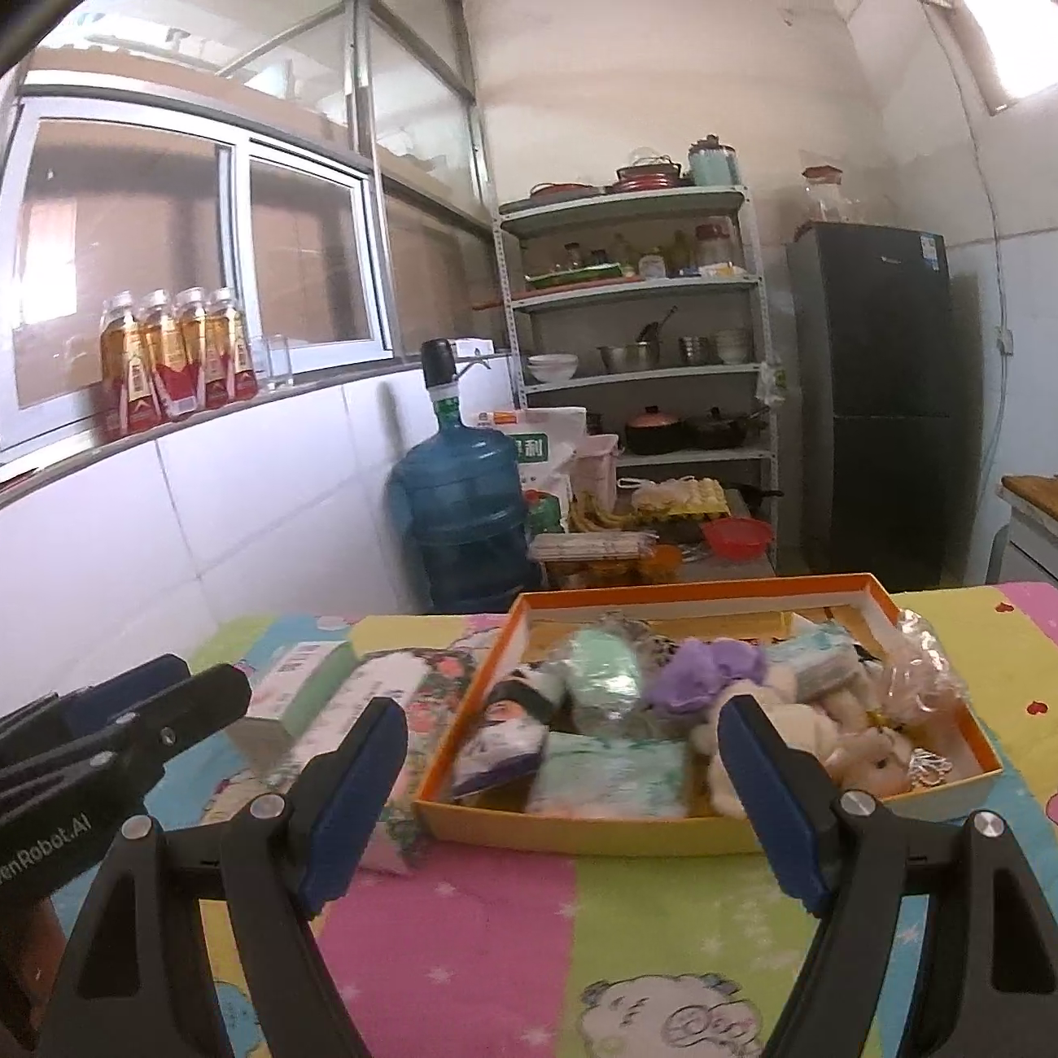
the purple plush located at (706, 672) max extent - 6.2 centimetres
the orange tray located at (938, 802) depth estimate - 16.8 centimetres
distance from camera to the cream plush toy located at (824, 737) - 18.6 centimetres
3D distance between the mint green pouch located at (609, 676) and the cream plush toy located at (824, 737) - 11.7 centimetres
nearer item, the mint green pouch located at (609, 676) vs the purple plush located at (706, 672) - the purple plush
